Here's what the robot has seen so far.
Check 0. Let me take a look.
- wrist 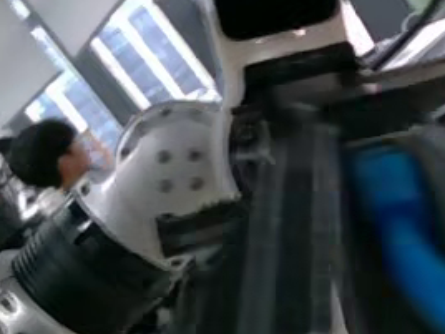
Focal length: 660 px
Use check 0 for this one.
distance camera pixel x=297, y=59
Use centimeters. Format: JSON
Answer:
{"result_cm": 20.0}
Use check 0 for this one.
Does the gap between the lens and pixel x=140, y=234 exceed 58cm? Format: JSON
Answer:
{"result": false}
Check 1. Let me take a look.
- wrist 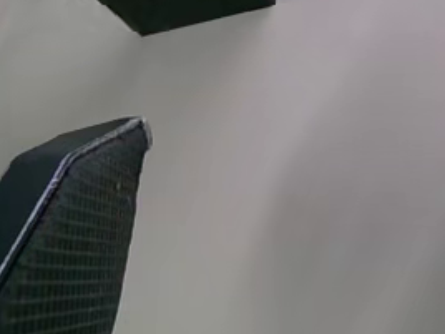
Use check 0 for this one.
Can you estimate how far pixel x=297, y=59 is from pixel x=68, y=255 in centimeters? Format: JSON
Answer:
{"result_cm": 12.8}
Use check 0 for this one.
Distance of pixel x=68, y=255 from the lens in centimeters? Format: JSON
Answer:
{"result_cm": 27.1}
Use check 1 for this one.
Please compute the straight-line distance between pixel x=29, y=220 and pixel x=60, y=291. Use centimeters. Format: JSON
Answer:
{"result_cm": 0.9}
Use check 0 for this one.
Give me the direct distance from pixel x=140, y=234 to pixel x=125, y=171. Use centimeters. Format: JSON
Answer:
{"result_cm": 2.5}
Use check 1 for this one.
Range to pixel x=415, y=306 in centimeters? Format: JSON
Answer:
{"result_cm": 13.0}
